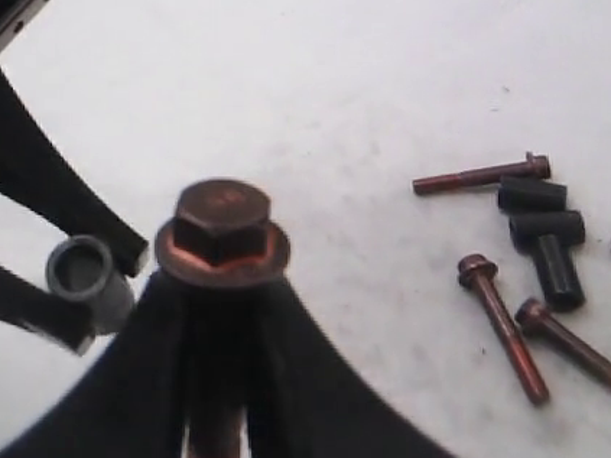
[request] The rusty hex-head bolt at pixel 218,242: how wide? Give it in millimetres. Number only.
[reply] 19
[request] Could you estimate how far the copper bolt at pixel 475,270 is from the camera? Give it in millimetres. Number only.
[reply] 360
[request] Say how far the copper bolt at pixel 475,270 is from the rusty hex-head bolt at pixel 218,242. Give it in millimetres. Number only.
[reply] 297
